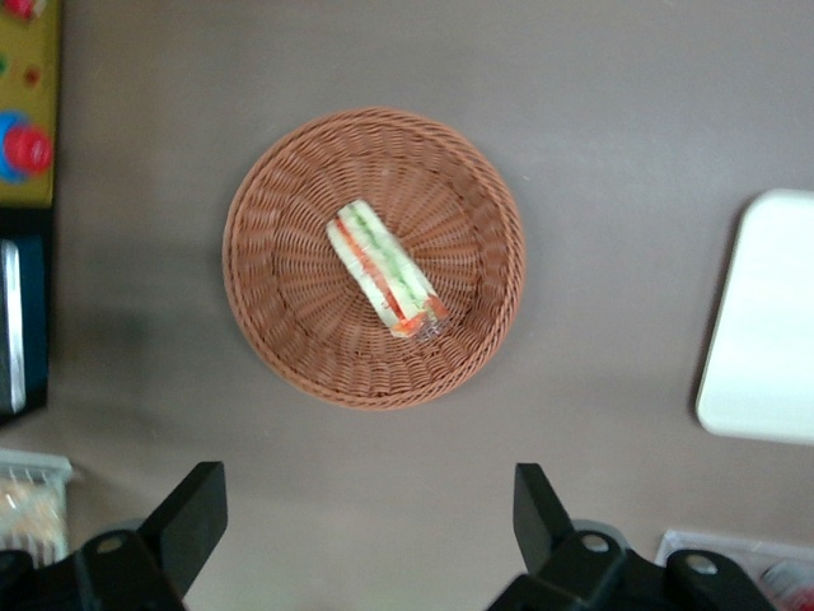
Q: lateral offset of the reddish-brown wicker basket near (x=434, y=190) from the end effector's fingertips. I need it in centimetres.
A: Right by 3.8 cm.
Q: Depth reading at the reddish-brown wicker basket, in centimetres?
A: 50.0 cm.
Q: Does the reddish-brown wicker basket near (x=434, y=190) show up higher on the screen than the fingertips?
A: Yes.
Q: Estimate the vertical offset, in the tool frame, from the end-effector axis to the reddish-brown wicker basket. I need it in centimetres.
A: Up by 11.8 cm.
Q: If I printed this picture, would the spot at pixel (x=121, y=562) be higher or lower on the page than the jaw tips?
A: Lower.
